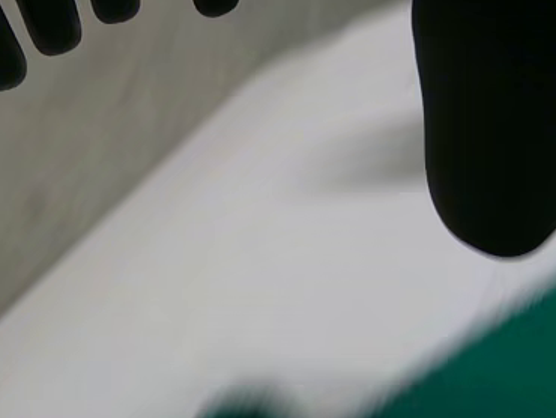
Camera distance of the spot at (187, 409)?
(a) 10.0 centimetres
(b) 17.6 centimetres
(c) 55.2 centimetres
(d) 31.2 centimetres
d

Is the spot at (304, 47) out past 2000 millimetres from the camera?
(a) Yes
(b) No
b

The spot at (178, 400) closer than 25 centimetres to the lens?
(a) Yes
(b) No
b

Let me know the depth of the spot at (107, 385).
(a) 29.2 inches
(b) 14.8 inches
b

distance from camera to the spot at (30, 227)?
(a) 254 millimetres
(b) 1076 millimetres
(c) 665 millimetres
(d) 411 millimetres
c

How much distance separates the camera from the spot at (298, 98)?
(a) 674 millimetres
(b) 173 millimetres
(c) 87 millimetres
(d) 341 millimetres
a

